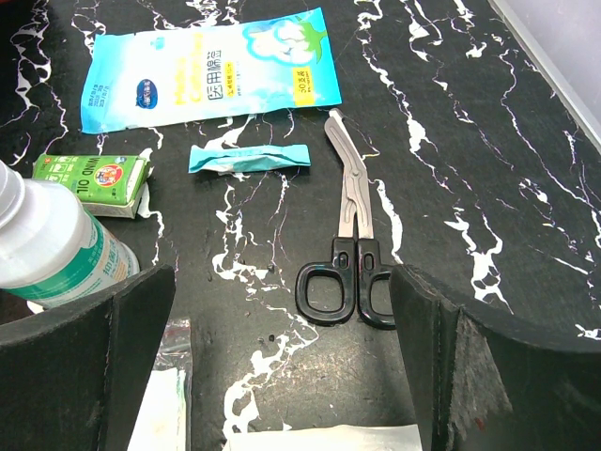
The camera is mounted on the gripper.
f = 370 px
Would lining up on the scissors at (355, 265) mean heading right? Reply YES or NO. YES
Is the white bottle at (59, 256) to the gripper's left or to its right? Left, that's it.
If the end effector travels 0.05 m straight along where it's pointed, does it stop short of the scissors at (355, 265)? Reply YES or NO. NO
